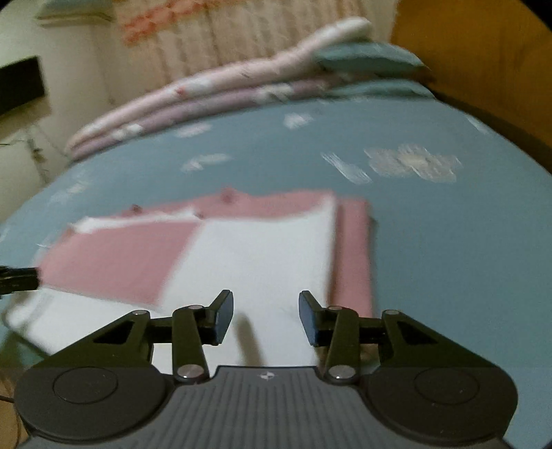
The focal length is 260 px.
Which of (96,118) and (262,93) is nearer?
(262,93)

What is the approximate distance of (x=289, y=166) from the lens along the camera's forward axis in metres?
0.41

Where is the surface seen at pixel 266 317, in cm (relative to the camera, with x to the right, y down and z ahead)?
(-0.1, 5.6, 17.7)

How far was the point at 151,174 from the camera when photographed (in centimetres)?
54.7

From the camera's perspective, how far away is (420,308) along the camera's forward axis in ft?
0.54

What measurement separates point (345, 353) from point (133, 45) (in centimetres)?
315.9

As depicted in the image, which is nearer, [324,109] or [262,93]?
[324,109]

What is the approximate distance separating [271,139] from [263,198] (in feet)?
1.02

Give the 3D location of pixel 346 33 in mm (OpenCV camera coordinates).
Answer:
(289, -754, 695)

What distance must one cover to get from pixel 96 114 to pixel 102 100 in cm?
19.2

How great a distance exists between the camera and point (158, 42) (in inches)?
74.64

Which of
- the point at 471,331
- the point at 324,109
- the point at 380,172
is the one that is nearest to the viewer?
the point at 471,331

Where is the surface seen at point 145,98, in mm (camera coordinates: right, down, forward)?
(-620, -703, 1054)

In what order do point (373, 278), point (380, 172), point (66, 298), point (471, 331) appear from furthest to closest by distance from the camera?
1. point (380, 172)
2. point (66, 298)
3. point (373, 278)
4. point (471, 331)

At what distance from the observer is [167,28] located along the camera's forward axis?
1.79 m

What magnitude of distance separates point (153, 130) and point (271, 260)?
1.14 meters

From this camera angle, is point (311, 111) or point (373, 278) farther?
point (311, 111)

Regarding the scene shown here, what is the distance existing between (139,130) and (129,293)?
115.5 cm

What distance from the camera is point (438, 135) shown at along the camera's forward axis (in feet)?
1.39

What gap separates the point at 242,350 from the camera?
161mm

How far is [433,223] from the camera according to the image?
230mm

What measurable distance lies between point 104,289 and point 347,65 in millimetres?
1015

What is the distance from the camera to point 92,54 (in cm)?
168.6
